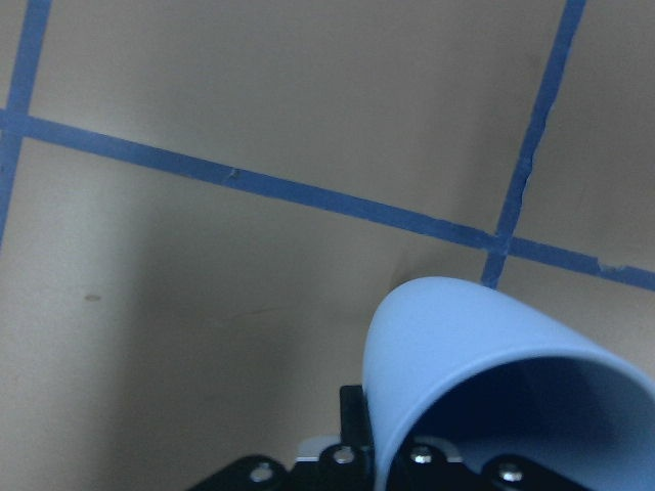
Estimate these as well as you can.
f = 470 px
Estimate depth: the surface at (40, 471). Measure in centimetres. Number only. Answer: 24
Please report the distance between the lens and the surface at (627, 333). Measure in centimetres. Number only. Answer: 26
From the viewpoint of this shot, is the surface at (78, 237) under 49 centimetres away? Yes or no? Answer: Yes.
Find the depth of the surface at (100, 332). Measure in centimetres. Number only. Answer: 23
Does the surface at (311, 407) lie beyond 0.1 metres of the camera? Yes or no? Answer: Yes.
